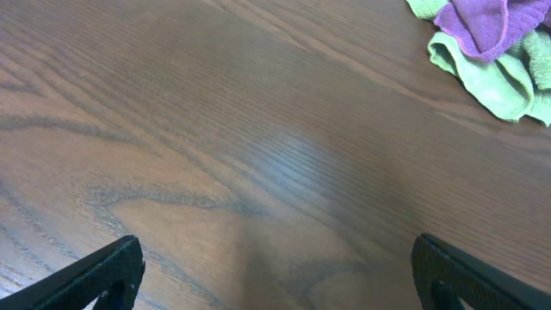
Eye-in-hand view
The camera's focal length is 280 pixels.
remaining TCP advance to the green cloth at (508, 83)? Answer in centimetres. 24.3 cm ahead.
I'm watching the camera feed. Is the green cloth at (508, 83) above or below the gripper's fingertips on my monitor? The green cloth at (508, 83) appears above the gripper's fingertips in the image.
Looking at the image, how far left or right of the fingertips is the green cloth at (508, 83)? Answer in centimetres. Maybe 26.0 cm right.
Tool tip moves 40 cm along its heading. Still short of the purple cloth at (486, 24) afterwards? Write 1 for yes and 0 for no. 0
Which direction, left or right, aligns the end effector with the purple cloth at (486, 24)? Confirmed: right.
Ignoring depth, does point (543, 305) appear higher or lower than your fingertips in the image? Point (543, 305) is lower in the image.
